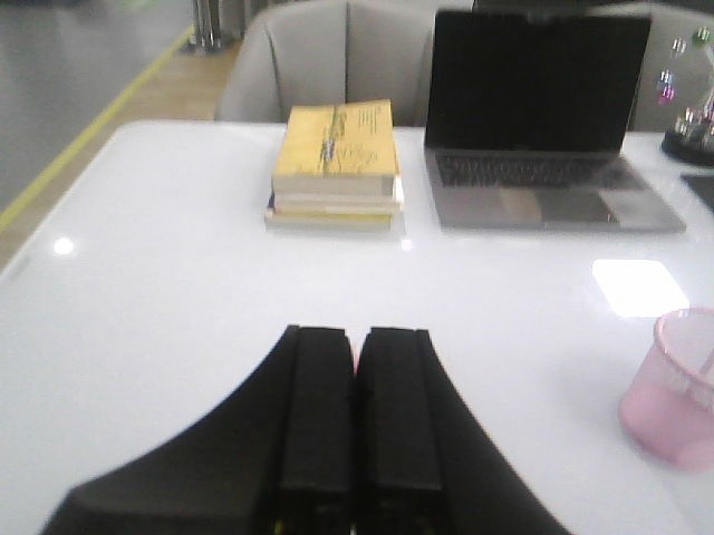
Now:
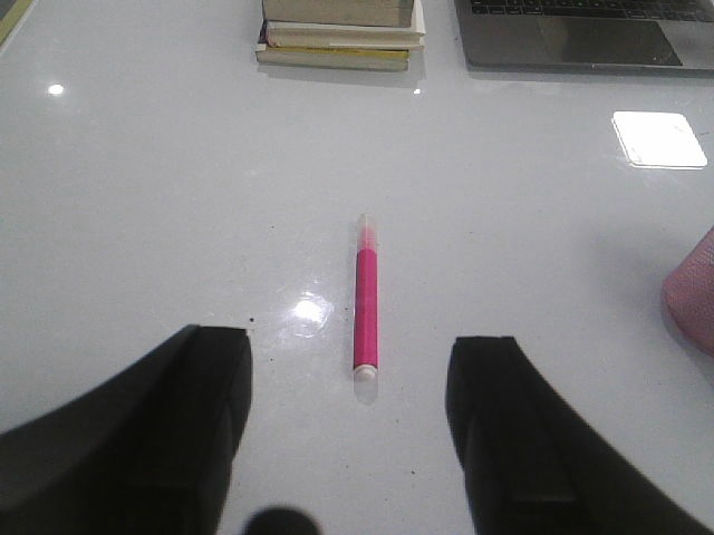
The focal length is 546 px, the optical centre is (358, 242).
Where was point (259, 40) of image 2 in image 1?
[267, 208]
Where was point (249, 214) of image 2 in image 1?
[256, 350]
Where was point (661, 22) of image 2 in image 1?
[600, 191]
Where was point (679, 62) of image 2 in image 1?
[617, 222]
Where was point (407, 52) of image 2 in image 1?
[390, 217]
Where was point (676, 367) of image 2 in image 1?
[639, 479]
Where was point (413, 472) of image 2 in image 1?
out of view
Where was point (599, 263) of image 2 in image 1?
[564, 389]
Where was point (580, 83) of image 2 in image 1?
[536, 239]
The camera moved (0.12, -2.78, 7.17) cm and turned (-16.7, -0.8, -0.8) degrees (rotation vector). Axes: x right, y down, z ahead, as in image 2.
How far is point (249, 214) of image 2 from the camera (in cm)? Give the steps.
In image 1: (256, 350)
Lens distortion: small
Corrected for the turn = (256, 350) rotated by (16.7, 0.8, 0.8) degrees = (265, 188)
Shift in y = 188 - 214 = -26 px
Pixels from centre = 188 - 242 = -54 px
Depth = (focal length * move down - pixels from centre * move ahead) / shift = (546 * (-2.78) - (-54) * 7.17) / (-26) = (-1517.88 - (-387.18)) / (-26) = -1130.7 / (-26) = 43.5 cm
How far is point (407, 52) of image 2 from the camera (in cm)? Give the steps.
In image 1: (390, 217)
Lens distortion: small
Corrected for the turn = (390, 217) rotated by (16.7, 0.8, 0.8) degrees = (401, 51)
Shift in x = 401 - 407 = -6 px, too small to triangulate
Depth by eye ≈ 55.1 cm
